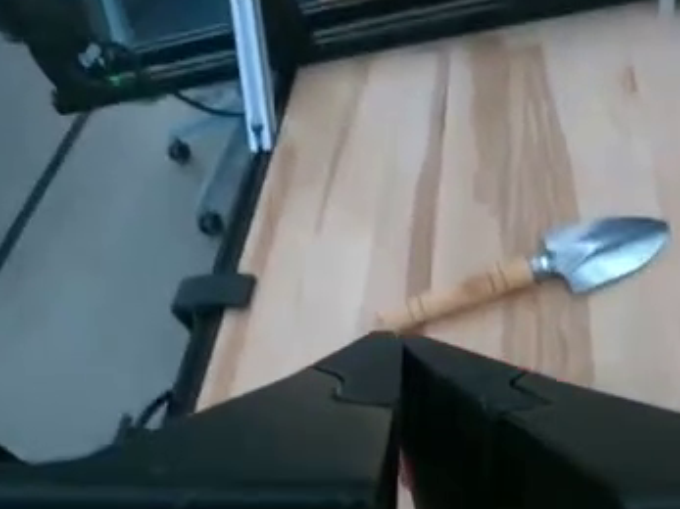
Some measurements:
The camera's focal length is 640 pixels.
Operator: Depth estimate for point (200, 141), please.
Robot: 81.9 in
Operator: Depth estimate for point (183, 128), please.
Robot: 85.2 in
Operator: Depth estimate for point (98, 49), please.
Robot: 26.0 in
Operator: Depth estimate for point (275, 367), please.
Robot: 15.5 in
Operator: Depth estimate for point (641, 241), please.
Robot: 14.2 in
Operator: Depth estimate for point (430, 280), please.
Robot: 15.6 in
